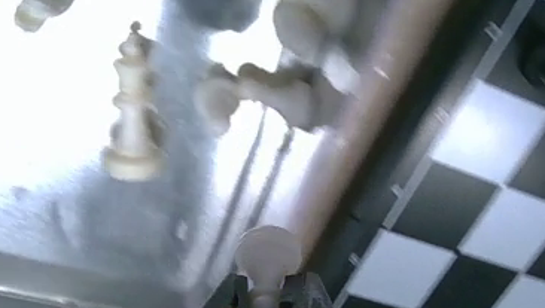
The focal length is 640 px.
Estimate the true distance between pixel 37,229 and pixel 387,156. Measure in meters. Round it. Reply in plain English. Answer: Approximately 0.13 m.
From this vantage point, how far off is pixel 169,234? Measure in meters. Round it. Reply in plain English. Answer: About 0.24 m from the camera.
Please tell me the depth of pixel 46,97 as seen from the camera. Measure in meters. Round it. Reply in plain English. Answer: It's roughly 0.21 m from the lens.
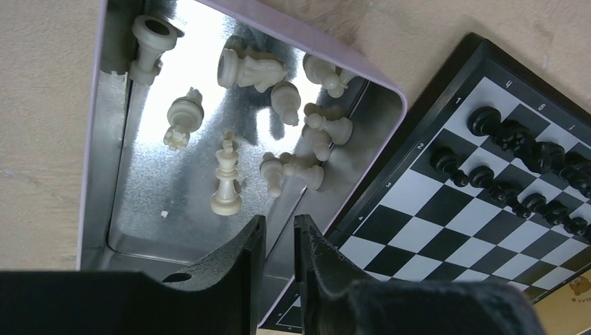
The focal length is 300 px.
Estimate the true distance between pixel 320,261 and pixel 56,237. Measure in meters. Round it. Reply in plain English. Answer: Approximately 0.21 m.
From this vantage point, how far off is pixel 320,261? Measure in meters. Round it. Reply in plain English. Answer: About 0.09 m from the camera.
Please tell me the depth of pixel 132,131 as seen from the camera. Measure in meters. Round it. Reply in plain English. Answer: It's roughly 0.16 m from the lens.
